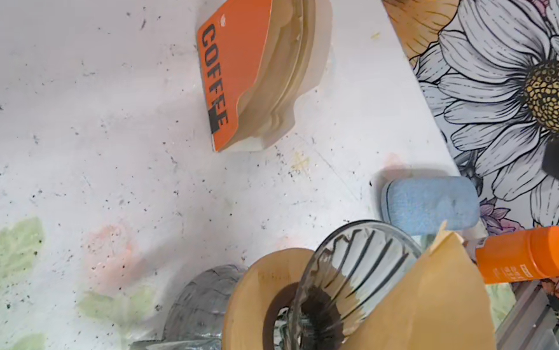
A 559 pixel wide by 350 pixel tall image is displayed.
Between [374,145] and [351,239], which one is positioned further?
[374,145]

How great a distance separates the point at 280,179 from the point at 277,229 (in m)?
0.05

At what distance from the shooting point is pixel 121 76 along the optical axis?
0.35 metres

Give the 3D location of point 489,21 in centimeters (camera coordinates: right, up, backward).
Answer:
(28.2, 19.2, -56.8)

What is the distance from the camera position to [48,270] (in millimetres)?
290

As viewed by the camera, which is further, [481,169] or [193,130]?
[481,169]

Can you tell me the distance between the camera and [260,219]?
39.2 cm

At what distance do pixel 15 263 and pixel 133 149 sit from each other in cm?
11.1

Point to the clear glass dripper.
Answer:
(348, 293)

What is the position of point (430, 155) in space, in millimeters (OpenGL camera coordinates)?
(199, 25, -560)

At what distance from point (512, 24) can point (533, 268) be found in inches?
11.45

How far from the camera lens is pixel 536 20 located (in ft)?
1.74

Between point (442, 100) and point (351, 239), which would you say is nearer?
point (351, 239)

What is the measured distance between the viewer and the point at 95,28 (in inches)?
13.91

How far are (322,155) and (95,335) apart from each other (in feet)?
0.87

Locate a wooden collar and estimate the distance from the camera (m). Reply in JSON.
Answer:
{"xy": [257, 333], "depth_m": 0.242}

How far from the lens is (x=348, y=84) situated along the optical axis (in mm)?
508

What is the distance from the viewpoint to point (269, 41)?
12.84 inches

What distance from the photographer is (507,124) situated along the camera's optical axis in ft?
1.94
